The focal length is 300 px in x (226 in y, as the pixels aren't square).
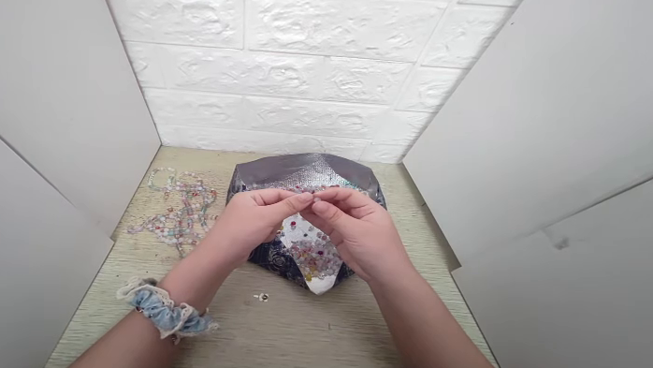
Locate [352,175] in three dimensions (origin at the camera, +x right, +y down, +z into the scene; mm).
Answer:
(37, -18, 461)

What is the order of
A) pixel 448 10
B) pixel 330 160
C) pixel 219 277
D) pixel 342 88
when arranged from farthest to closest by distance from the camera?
pixel 330 160
pixel 342 88
pixel 448 10
pixel 219 277

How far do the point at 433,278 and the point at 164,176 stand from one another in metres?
0.39

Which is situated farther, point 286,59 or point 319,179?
point 319,179

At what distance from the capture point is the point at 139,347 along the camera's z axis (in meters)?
0.19

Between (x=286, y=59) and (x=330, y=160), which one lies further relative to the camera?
(x=330, y=160)

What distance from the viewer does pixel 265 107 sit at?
0.40 m

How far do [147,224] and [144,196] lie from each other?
0.190ft

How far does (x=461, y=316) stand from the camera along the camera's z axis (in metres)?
0.35

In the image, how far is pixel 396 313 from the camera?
0.847 feet

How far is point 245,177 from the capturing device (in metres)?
0.41

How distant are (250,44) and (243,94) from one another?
0.267 feet

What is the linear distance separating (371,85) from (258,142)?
0.639 feet

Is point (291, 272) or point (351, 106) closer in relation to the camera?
point (291, 272)

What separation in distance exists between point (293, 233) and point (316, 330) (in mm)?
136

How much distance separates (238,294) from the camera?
0.30 metres

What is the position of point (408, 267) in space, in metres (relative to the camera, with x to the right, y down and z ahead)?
(0.064, 0.090, 0.264)

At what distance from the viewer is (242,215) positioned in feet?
0.79

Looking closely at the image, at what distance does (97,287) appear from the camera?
0.891 ft

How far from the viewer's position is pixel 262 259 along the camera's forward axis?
32.3cm

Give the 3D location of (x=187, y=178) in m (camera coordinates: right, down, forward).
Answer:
(-0.200, -0.010, 0.403)

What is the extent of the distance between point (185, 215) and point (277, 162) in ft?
0.51

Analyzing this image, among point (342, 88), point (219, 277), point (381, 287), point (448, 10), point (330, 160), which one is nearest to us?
point (219, 277)
